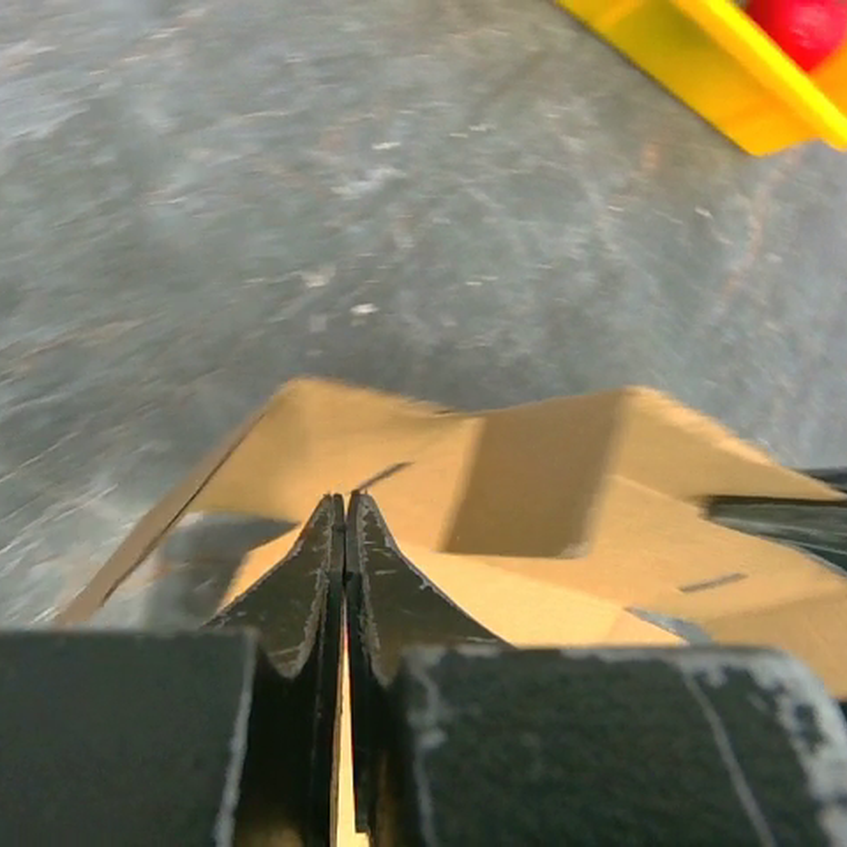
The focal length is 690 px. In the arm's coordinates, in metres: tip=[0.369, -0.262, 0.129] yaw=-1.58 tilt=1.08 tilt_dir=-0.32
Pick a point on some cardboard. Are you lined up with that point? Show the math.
Cardboard: pixel (549, 512)
Spot straight below the gripper: (189, 515)
Gap right in the picture ≈ 0.042 m
Gap up in the picture ≈ 0.000 m
Picture right, in the arm's axes = (cos(yaw), sin(yaw)) = (cos(-1.58), sin(-1.58)) = (-0.009, -1.000)
Picture up, in the arm's axes = (-sin(yaw), cos(yaw)) = (1.000, -0.009)
Move = gap right × picture right + gap up × picture up = 0.042 × (-0.009, -1.000) + 0.000 × (1.000, -0.009) = (0.000, -0.042) m
New position = tip + move = (0.369, -0.262) + (0.000, -0.042) = (0.369, -0.304) m
Distance to move = √(0.000² + (-0.042)²) = 0.042 m
Lined up (within 0.02 m)? 0.042 ≥ 0.02, so no
